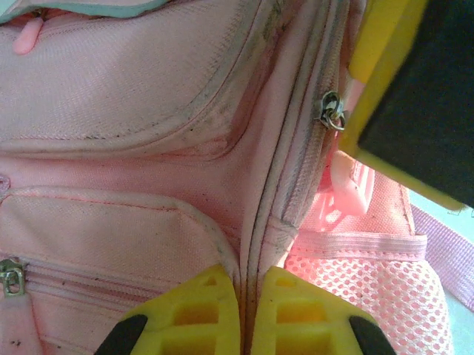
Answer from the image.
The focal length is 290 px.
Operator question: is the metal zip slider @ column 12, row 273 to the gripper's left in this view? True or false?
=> true
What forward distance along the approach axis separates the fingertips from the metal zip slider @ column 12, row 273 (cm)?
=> 2.2
